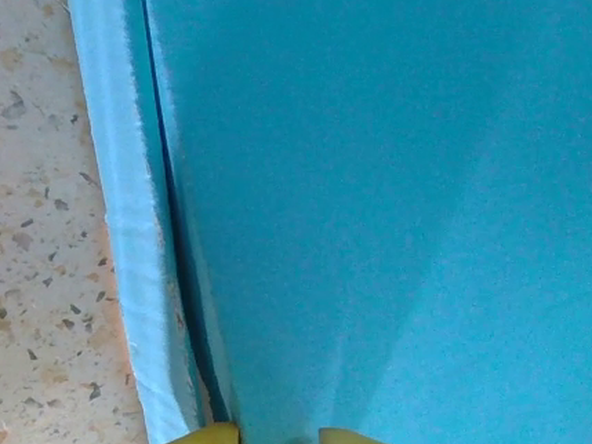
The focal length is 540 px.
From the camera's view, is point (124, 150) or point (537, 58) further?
point (537, 58)

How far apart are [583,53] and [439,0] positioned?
0.06 meters

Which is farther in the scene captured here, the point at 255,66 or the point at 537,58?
the point at 537,58

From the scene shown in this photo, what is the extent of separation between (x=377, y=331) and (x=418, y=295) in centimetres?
1.4

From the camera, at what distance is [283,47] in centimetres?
10.7

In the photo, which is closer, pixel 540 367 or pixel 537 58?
pixel 540 367

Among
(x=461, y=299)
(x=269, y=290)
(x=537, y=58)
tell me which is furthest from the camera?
(x=537, y=58)

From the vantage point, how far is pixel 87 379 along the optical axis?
0.11 m

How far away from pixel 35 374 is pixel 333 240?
0.209 feet

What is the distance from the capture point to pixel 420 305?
11.2 cm

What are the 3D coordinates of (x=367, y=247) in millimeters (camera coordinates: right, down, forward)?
(14, 5, 108)

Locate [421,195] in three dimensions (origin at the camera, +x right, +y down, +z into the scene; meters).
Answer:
(0.027, -0.006, 0.119)

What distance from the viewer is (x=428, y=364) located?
0.11 m

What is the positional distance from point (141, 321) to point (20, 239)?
28 millimetres

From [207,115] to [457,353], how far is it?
0.07 meters

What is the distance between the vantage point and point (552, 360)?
132 mm

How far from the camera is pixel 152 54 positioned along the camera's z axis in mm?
93

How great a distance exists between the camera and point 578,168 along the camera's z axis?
0.15 meters

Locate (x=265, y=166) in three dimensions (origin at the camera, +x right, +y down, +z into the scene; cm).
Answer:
(-0.6, -1.0, 9.9)

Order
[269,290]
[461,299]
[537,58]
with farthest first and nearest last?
1. [537,58]
2. [461,299]
3. [269,290]

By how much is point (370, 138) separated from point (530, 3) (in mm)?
80

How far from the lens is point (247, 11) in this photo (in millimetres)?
104

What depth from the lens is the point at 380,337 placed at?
0.343 ft
